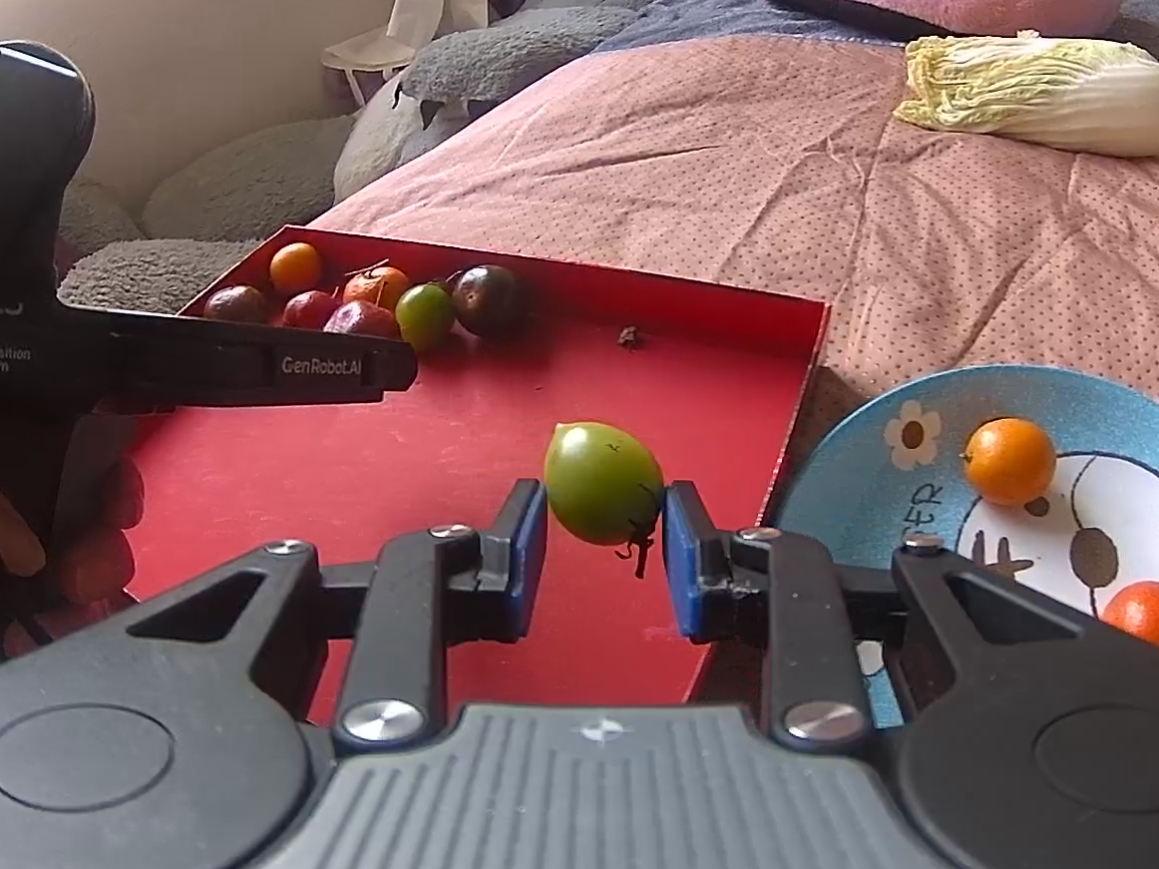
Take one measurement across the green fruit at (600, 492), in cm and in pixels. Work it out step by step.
Physical size ≈ 2.4 cm
Opposite edges: (587, 542), (618, 428)
Size in the image = √((618 − 587)² + (542 − 428)²) = 118 px
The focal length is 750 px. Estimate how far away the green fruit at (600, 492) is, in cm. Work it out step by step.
Depth = focal length × physical size / size in the image = 750 × 2.4 / 118 = 15.3 cm
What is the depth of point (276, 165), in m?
1.112
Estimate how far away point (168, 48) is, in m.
1.095
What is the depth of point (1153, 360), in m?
0.285
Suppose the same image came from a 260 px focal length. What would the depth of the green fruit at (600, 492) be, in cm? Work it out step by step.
Depth = focal length × physical size / size in the image = 260 × 2.4 / 118 = 5.3 cm
